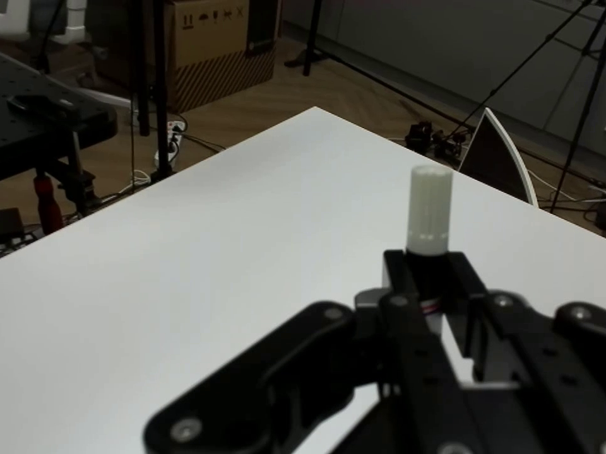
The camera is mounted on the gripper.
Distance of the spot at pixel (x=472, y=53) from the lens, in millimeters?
2580 millimeters from the camera.
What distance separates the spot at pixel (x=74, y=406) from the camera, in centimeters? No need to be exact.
About 36 centimeters.
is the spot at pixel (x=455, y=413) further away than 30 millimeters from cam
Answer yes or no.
Yes.
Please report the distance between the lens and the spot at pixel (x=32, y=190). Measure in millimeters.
The spot at pixel (x=32, y=190) sits about 1612 millimeters away.
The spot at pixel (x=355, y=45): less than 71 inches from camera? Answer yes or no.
No.
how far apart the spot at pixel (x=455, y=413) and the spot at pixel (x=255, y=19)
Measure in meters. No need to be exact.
Estimated: 2.53 meters.
